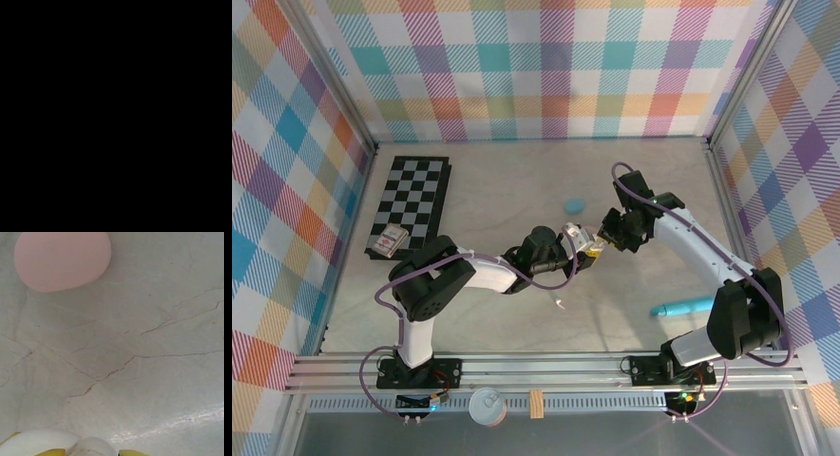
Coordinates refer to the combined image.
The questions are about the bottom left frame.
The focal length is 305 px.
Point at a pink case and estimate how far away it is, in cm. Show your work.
Location: (63, 252)
Opposite edges: (14, 265), (110, 241)
Size in the image = sqrt((110 - 14)^2 + (265 - 241)^2) = 99 px
Real size: about 6.1 cm
Distance from the camera = focal length * real size / size in the image = 305 * 6.1 / 99 = 18.8 cm
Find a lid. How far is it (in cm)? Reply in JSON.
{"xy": [29, 444], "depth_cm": 10.7}
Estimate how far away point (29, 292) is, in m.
0.221
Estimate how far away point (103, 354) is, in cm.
21.5
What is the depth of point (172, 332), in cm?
19.1
